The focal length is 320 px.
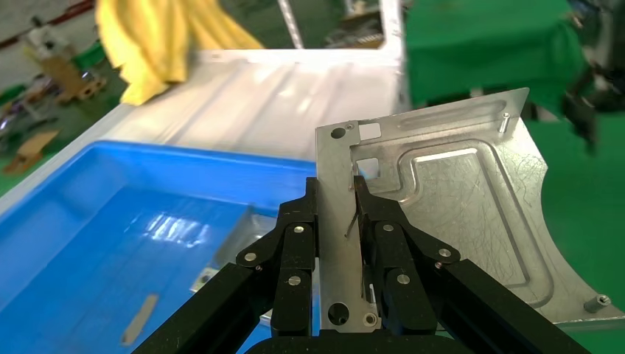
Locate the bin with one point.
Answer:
[110, 221]

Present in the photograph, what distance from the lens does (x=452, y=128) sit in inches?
7.74

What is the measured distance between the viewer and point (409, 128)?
19.8 centimetres
